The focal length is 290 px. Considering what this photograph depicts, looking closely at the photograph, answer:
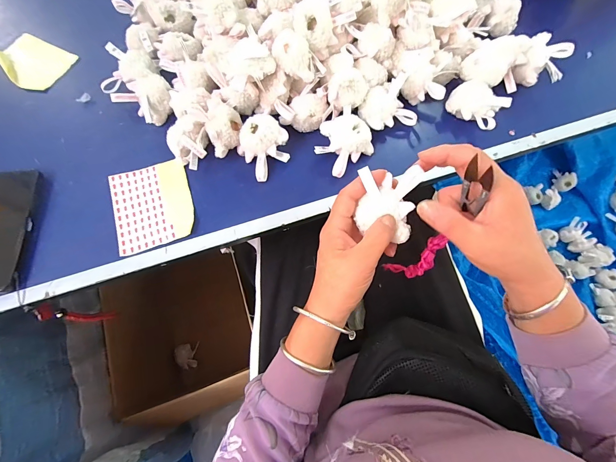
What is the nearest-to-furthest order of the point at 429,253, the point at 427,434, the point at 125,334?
the point at 427,434 < the point at 429,253 < the point at 125,334

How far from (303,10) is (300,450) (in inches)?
20.11

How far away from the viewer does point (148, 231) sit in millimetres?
381

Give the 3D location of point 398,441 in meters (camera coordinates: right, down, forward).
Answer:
(0.080, 0.186, 0.258)

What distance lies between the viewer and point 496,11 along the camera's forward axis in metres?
0.452

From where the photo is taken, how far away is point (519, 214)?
0.243 metres

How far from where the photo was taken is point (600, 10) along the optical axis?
1.782 feet

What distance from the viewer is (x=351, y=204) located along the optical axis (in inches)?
11.40

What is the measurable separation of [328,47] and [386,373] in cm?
42.9

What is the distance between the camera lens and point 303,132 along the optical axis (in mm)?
418

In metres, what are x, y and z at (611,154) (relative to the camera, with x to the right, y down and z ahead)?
(0.990, -0.249, 0.953)

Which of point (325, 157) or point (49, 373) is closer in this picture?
point (325, 157)

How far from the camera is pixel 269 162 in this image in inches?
15.83

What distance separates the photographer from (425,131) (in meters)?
0.427

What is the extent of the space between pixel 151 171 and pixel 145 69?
0.147 meters

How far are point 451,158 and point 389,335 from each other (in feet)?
0.733

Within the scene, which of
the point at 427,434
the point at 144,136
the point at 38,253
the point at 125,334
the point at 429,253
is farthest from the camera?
the point at 125,334

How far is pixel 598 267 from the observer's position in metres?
0.844

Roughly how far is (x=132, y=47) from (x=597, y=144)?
1.320 metres

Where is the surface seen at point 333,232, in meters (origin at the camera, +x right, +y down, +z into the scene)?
(0.025, 0.002, 0.287)

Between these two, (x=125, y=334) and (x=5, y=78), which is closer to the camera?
(x=5, y=78)

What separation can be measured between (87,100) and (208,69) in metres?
0.221
